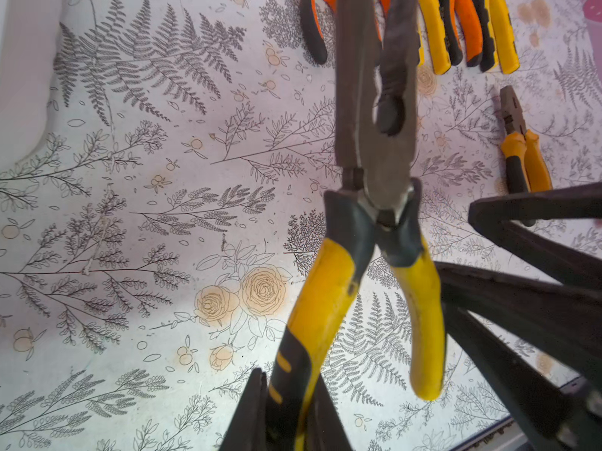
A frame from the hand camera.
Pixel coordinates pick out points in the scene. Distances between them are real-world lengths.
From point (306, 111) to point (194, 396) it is 23 centimeters.
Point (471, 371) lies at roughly 25 centimeters from the camera.
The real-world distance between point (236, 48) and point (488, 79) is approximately 29 centimeters.
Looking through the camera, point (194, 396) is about 17 centimeters away.
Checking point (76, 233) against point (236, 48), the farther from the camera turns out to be point (236, 48).
